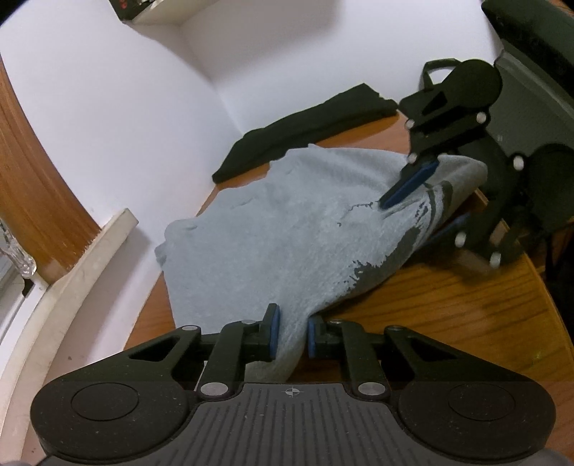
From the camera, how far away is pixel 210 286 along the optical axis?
0.822ft

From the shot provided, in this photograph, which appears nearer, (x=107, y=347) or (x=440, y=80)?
(x=107, y=347)

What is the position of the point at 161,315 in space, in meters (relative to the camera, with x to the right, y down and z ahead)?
(-0.157, 0.085, 0.291)

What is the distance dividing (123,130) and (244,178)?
258mm

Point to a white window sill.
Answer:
(81, 278)

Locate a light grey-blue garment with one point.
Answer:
[287,233]

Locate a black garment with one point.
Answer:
(308, 125)

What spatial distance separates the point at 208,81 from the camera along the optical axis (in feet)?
2.13

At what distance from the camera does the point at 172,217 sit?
42.9 centimetres

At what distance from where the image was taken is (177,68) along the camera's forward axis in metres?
0.52

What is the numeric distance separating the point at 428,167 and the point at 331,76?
0.62 meters

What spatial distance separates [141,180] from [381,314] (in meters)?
0.40

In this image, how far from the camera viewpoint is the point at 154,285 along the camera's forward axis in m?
0.36

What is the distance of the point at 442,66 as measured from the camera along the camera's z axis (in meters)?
0.55

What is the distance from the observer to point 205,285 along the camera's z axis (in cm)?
25.4

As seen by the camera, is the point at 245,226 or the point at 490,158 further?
the point at 245,226

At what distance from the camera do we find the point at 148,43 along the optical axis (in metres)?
0.43

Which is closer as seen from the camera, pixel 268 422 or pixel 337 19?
pixel 268 422

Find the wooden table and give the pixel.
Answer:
(448, 315)

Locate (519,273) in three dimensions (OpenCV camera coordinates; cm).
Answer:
(16.5, 2.0, 14.3)

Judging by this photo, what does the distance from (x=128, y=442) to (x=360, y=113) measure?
1.768 ft
